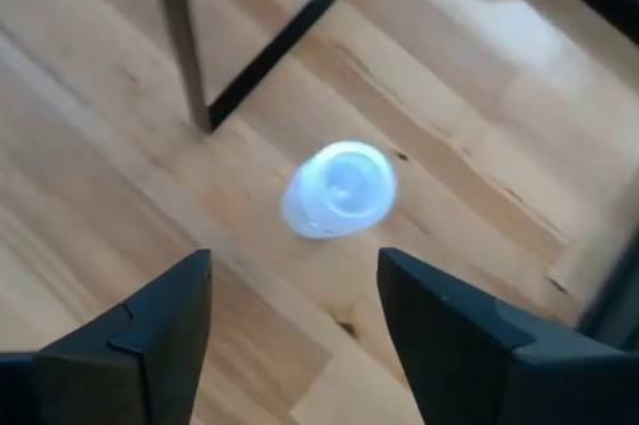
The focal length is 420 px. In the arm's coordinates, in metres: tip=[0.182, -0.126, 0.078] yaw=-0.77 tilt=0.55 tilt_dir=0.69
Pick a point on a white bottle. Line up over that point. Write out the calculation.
White bottle: at (342, 192)
Spot straight below the gripper: (270, 267)
Error right in the picture ≈ 0.019 m
Error up in the picture ≈ 0.025 m
Picture right, in the arm's axes = (cos(yaw), sin(yaw)) = (cos(-0.77), sin(-0.77)) = (0.718, -0.696)
Picture up, in the arm's axes = (-sin(yaw), cos(yaw)) = (0.696, 0.718)
Move = error right · picture right + error up · picture up = 0.019 · (0.718, -0.696) + 0.025 · (0.696, 0.718) = (0.031, 0.005) m
New position = tip + move = (0.182, -0.126) + (0.031, 0.005) = (0.213, -0.121) m
Distance to move = √(0.031² + 0.005²) = 0.031 m
Lined up before moving (within 0.02 m)? 0.031 ≥ 0.02, so no
